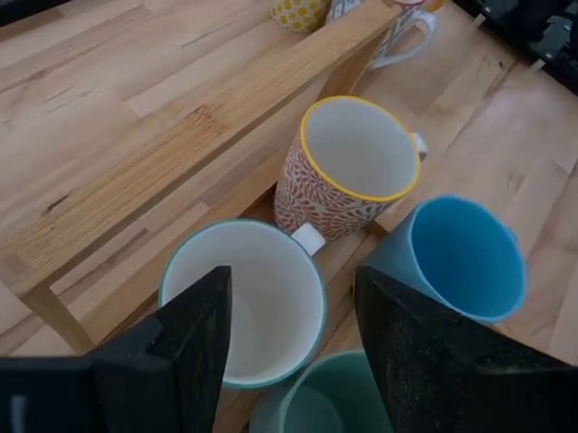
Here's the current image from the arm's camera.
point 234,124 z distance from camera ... 16.7 cm
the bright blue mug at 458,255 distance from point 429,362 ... 24.9 cm
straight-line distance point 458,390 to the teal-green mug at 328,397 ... 23.9 cm
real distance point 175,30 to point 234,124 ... 30.6 cm
